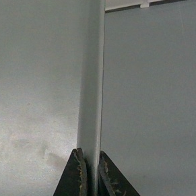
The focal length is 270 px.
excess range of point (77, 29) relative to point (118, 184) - 5.0 cm
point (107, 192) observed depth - 8.0 cm
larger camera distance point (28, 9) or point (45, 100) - point (28, 9)
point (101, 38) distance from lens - 11.6 cm
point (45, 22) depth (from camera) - 13.3 cm
